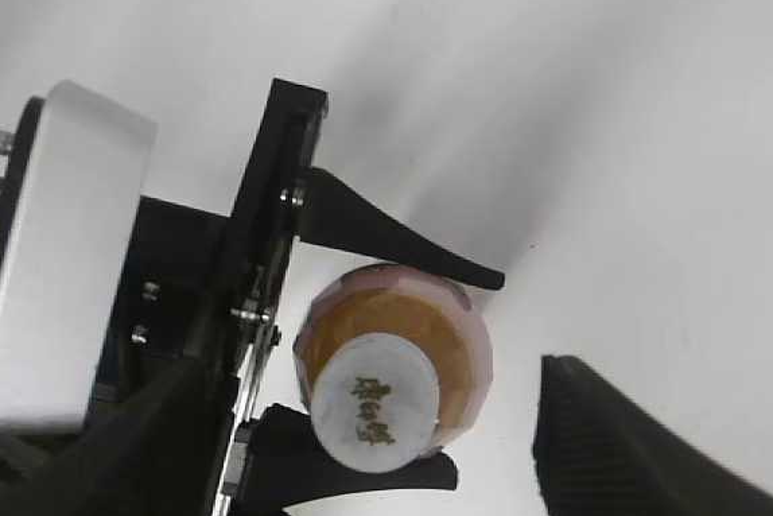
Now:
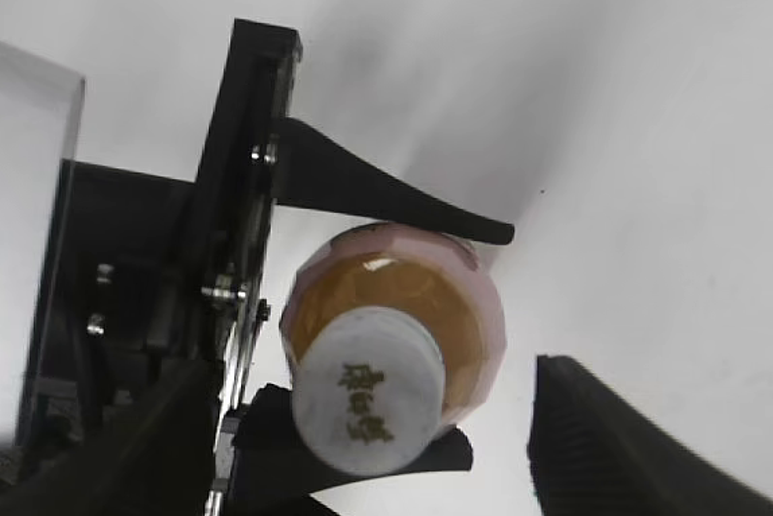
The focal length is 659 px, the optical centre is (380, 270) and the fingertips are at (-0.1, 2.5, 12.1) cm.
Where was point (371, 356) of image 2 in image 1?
[380, 371]
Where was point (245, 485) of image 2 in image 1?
[255, 489]
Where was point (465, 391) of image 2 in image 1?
[455, 413]
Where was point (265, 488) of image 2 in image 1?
[273, 493]
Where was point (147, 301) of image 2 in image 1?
[185, 316]
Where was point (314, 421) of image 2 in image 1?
[329, 423]
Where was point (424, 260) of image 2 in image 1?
[425, 298]
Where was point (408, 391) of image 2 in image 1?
[410, 402]
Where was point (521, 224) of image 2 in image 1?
[511, 274]
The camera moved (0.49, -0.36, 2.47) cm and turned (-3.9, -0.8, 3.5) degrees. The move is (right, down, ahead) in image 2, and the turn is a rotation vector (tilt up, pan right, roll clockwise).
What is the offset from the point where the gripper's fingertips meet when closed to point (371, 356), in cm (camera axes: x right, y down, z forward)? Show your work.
Same point in image 1: (380, 371)
Lens distortion: small
Without the rotation = (380, 371) rotated by (3.9, 0.8, -3.5) degrees = (394, 325)
Parallax in y = 325 - 356 = -31 px
Pixels from centre = 325 - 270 = 55 px
Depth = (focal length · move down - pixels from centre · move ahead) / parallax = (659 · (-0.36) - 55 · 2.47) / (-31) = (-237.24 - 135.85) / (-31) = -373.09 / (-31) = 12.0 cm
Right of the camera = (x - centre x) · depth / focal length = (371 - 380) · 12.0 / 659 = -0.2 cm
Down from the camera = (y - centre y) · depth / focal length = (356 - 270) · 12.0 / 659 = 1.6 cm
Offset = (right, down, depth) - fingertips = (-0.2, 1.6, 12.0) - (-0.1, 2.5, 12.1) = (-0.1, -0.9, -0.1) cm
Between the fingers? yes
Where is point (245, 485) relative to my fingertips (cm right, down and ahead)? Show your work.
Same point in image 1: (255, 489)
Lens distortion: small
Without the rotation = (255, 489) rotated by (3.9, 0.8, -3.5) degrees = (279, 447)
Parallax in y = 447 - 485 = -38 px
Pixels from centre = 447 - 270 = 177 px
Depth = (focal length · move down - pixels from centre · move ahead) / parallax = (659 · (-0.36) - 177 · 2.47) / (-38) = (-237.24 - 437.19) / (-38) = -674.43 / (-38) = 17.7 cm
Right of the camera = (x - centre x) · depth / focal length = (245 - 380) · 17.7 / 659 = -3.6 cm
Down from the camera = (y - centre y) · depth / focal length = (485 - 270) · 17.7 / 659 = 5.8 cm
Offset = (right, down, depth) - fingertips = (-3.6, 5.8, 17.7) - (-0.1, 2.5, 12.1) = (-3.5, 3.3, 5.6) cm
Between the fingers? no
